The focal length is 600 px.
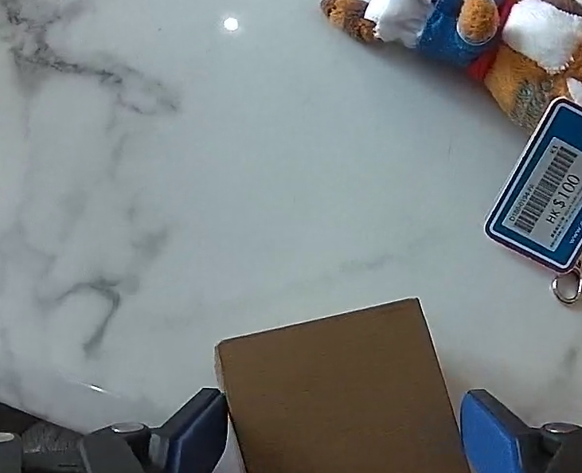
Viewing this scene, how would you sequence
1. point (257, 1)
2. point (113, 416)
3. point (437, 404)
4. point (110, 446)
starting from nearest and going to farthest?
1. point (110, 446)
2. point (437, 404)
3. point (113, 416)
4. point (257, 1)

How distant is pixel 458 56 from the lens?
0.694 ft

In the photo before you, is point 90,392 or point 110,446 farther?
point 90,392

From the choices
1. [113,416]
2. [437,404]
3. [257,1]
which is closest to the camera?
[437,404]

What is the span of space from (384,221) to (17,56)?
0.164 m

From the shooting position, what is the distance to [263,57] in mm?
233

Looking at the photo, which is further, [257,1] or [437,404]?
[257,1]

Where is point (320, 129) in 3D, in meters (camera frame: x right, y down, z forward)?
(0.011, -0.040, 0.224)

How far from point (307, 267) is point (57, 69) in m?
0.129

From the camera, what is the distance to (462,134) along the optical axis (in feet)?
0.750

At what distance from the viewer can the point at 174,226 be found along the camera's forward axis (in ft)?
0.670

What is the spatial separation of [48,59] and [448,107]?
0.165 meters

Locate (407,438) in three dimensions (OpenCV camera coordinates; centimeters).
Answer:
(2.6, 4.6, 13.0)

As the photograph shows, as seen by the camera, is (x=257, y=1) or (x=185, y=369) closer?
(x=185, y=369)

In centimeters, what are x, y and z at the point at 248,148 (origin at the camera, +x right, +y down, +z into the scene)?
(-1.6, -3.2, 21.8)

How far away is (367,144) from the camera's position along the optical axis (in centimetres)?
22.3

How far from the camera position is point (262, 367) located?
136mm

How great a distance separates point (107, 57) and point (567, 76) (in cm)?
17.4

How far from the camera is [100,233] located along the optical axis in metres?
0.201

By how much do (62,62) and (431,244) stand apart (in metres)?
0.162

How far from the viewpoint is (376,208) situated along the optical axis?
214 mm

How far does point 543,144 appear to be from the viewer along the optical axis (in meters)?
0.190
